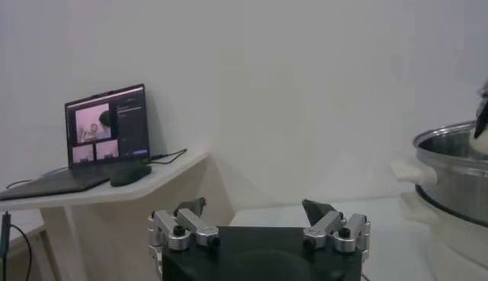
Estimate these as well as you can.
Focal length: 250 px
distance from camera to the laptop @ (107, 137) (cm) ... 87.5
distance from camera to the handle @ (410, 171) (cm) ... 33.3
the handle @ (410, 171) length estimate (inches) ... 2.4
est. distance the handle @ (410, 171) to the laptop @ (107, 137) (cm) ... 88.6
